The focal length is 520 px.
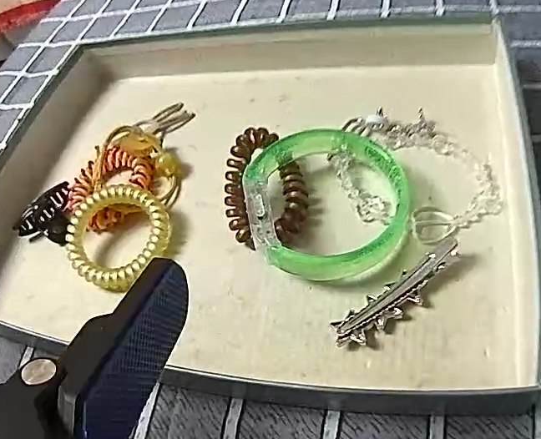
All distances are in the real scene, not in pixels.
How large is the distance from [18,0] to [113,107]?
1.073 m

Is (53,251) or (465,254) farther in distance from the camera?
(53,251)

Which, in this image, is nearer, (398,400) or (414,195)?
(398,400)

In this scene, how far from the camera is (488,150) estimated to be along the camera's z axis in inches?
9.43

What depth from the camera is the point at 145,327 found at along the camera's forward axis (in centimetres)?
10.0

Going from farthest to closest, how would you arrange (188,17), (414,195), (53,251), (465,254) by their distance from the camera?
(188,17) → (53,251) → (414,195) → (465,254)

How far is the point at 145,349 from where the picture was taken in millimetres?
99

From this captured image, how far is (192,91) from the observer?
32.8cm

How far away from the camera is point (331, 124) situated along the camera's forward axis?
27.8cm

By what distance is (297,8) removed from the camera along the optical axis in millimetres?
364

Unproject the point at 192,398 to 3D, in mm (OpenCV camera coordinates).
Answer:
(-35, 76, 208)

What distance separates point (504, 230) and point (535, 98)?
0.094 m

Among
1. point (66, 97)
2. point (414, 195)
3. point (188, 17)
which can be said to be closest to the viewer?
point (414, 195)

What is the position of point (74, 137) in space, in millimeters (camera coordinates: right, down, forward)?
(-136, -51, 333)

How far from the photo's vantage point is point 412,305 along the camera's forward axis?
205mm

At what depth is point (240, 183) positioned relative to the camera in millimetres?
239

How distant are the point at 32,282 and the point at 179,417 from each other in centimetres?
12.0

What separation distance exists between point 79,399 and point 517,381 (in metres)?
0.158

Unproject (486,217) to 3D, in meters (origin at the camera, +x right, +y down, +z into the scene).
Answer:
(0.097, 0.001, 0.219)

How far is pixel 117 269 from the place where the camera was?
245 millimetres

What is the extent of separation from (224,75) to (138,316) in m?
0.258

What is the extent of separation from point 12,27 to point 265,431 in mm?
1386

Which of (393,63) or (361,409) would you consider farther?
(393,63)
